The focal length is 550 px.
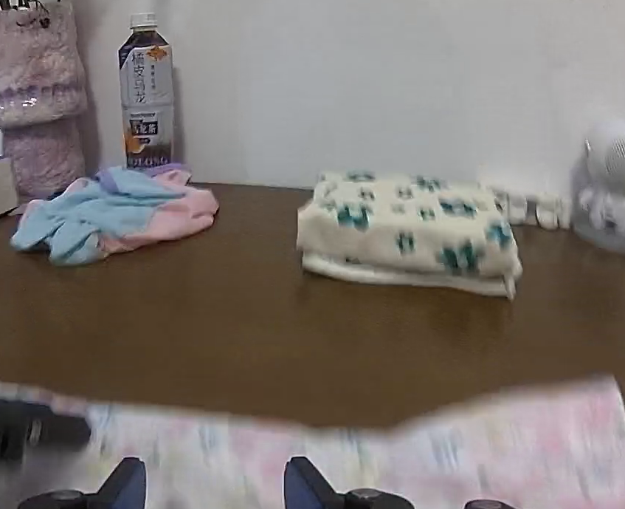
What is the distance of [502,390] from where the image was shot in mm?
289

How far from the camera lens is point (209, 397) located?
0.274 metres

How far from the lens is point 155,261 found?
1.424 ft

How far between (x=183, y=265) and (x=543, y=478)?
0.311m

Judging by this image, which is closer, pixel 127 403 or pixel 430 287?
pixel 127 403

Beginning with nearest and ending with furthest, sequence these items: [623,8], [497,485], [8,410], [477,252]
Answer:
[8,410] → [497,485] → [477,252] → [623,8]

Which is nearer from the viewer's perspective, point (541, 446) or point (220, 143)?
point (541, 446)

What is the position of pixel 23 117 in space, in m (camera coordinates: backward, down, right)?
(-0.566, -0.171, -0.325)

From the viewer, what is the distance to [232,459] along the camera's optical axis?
219 mm

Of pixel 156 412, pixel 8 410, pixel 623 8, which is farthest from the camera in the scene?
pixel 623 8

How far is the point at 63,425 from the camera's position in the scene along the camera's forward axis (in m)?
0.179

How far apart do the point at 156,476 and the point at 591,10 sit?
2.010ft

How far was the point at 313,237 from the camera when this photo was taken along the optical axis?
40.6 centimetres

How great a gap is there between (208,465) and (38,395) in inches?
4.55

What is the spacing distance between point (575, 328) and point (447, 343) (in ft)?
0.358

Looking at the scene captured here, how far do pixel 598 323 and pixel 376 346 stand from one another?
180 mm

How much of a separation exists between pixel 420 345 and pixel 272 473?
14.7 cm

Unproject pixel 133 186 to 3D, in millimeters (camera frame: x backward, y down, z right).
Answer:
(-499, -67, -165)

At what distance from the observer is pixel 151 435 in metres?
0.226

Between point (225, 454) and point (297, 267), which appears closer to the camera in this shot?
point (225, 454)

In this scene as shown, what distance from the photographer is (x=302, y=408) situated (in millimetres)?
269

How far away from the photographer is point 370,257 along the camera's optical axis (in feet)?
1.325

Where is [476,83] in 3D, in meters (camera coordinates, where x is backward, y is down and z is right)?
(-0.578, -0.192, 0.186)
